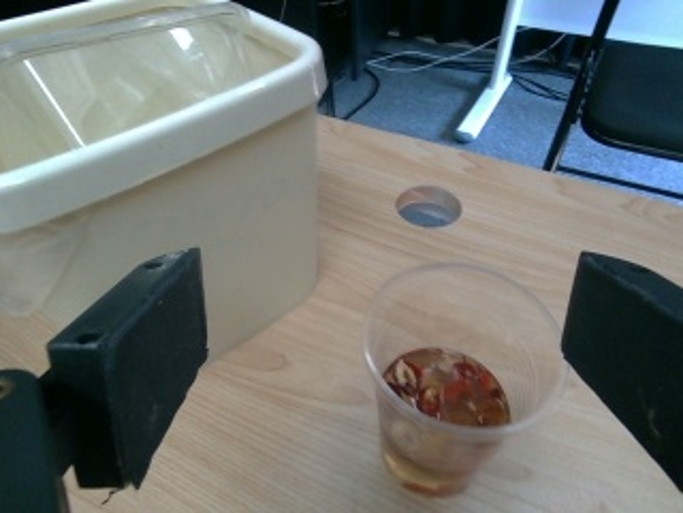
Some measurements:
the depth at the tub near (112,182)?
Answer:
~15.7 cm
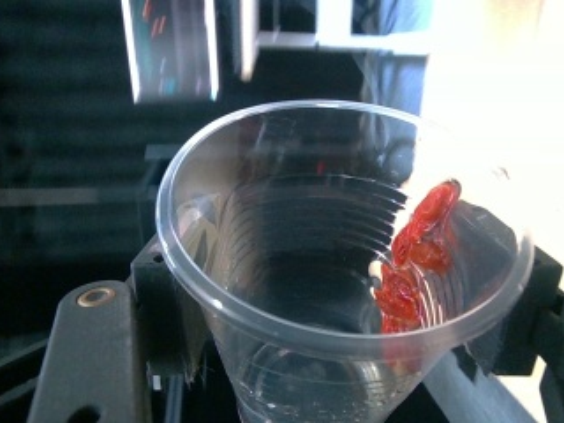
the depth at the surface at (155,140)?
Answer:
~197.7 cm
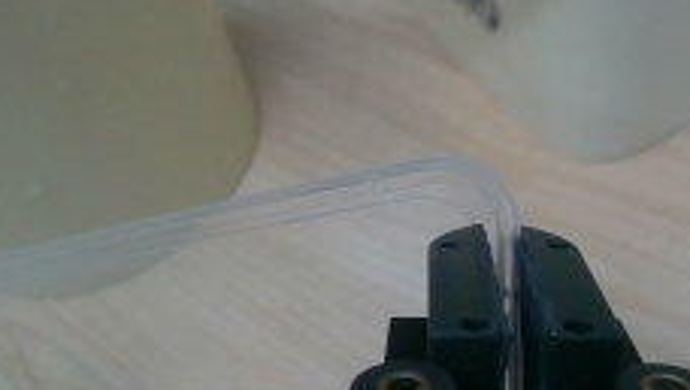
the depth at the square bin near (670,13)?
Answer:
~18.3 cm
